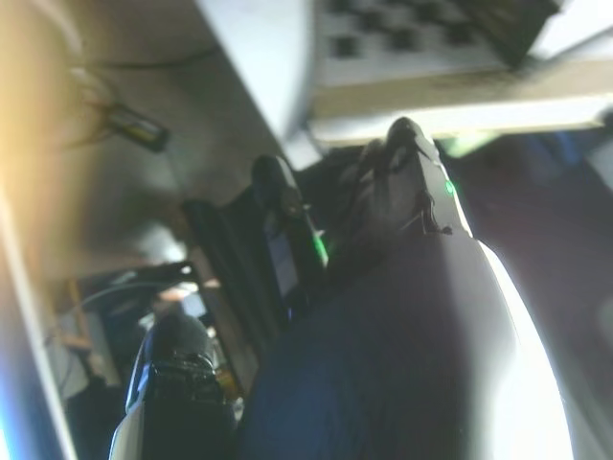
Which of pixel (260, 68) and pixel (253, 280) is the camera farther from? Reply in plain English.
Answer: Comparing pixel (260, 68) with pixel (253, 280), the object at greater depth is pixel (253, 280).
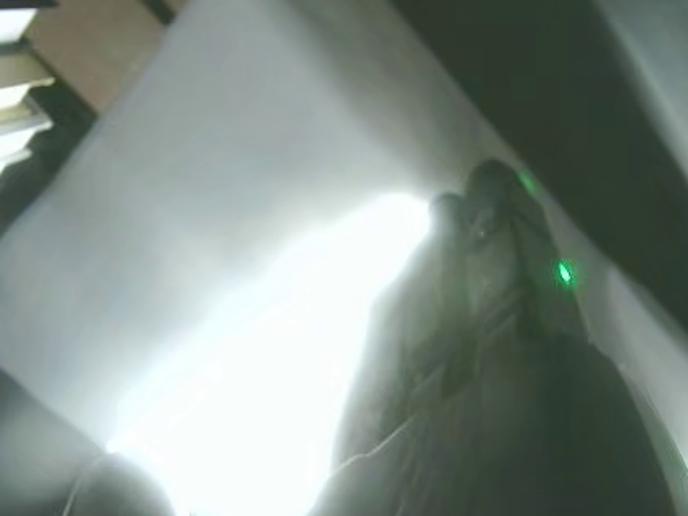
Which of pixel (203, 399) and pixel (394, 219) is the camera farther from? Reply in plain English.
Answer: Comparing pixel (203, 399) with pixel (394, 219), the object at greater depth is pixel (203, 399).
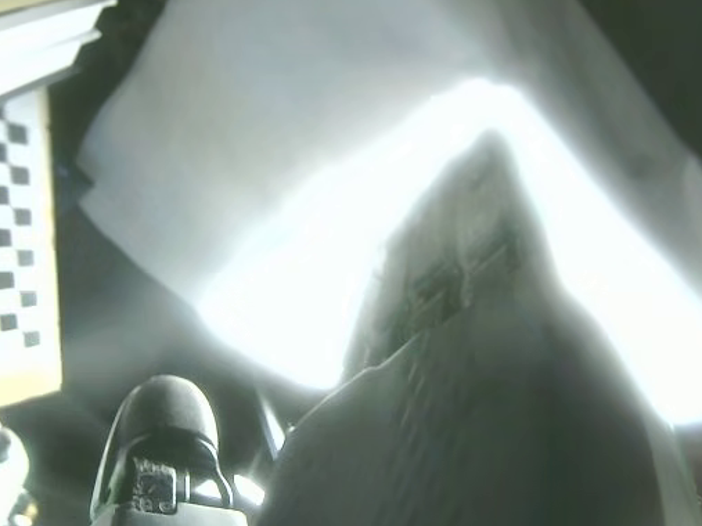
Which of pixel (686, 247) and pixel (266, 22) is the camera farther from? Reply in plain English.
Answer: Comparing pixel (686, 247) with pixel (266, 22), the object at greater depth is pixel (686, 247).
